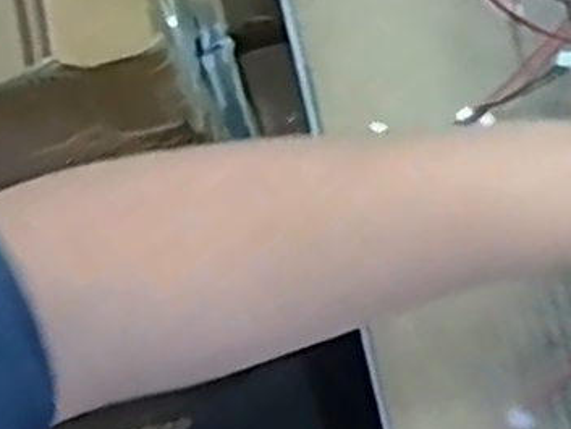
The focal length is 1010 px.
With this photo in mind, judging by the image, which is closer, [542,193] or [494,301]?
[542,193]

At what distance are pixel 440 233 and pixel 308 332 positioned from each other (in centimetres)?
6.6

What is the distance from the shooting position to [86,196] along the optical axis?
36.7cm

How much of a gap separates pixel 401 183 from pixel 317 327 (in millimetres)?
67

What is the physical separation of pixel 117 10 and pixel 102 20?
12 millimetres

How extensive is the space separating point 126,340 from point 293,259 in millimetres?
70

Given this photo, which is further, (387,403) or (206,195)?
(387,403)

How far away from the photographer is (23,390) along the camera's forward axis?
1.107 ft

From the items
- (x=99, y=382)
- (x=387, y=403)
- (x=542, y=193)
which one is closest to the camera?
(x=542, y=193)

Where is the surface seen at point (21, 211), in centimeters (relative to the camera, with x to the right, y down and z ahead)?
(-9.5, -0.1, 36.6)

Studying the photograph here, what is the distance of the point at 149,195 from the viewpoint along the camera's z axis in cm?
36.8

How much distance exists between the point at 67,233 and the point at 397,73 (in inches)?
9.38

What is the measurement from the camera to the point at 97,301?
37.5 cm

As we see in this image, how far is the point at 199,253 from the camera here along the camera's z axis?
1.230 ft

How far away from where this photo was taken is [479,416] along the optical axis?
1.453 ft

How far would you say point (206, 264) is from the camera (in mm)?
377

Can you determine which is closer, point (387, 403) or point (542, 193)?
point (542, 193)

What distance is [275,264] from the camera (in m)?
0.38

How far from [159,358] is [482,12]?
26.9cm

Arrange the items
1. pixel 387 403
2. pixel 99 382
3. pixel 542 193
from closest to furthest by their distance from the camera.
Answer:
pixel 542 193 < pixel 99 382 < pixel 387 403

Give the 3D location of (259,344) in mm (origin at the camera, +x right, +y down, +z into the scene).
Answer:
(-10, 50, 390)

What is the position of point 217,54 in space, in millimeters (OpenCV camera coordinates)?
(-55, -129, 814)

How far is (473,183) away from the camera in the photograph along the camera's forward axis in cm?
35.6
